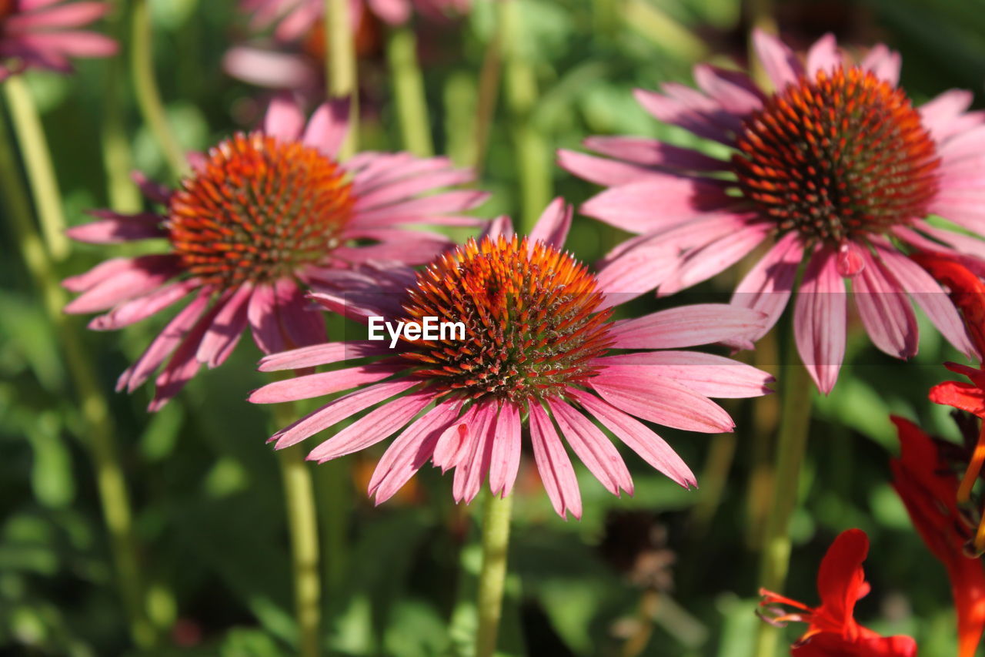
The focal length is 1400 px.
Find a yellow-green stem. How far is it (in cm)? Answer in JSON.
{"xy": [785, 487], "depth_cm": 28.5}
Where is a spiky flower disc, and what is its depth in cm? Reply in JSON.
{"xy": [509, 320], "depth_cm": 25.8}
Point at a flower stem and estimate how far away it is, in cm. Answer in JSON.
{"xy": [492, 571], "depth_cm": 26.0}
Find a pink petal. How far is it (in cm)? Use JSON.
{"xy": [693, 371], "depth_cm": 25.3}
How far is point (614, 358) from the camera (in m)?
0.26
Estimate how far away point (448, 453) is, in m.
0.24
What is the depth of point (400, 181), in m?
0.31
